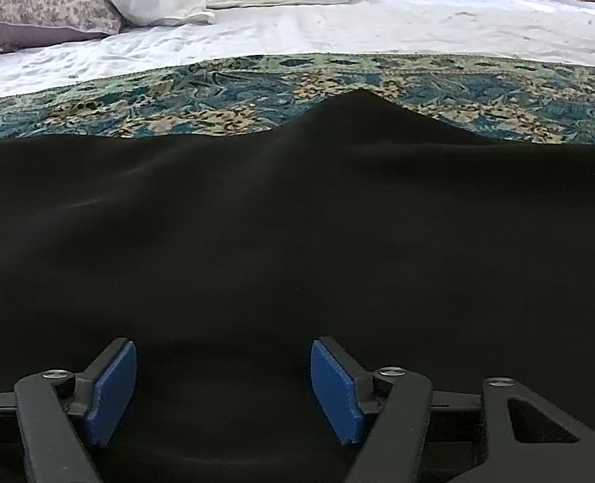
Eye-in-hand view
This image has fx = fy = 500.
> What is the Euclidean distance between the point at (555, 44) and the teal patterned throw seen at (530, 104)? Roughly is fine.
39 cm
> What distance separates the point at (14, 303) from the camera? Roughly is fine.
17 cm
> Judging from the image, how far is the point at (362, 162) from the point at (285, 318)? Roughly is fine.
12 cm
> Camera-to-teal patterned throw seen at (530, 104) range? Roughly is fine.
41 cm
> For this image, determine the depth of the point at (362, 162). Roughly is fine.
26 cm
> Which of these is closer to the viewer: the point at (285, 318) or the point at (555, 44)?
the point at (285, 318)
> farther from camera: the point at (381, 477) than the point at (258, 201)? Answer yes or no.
no
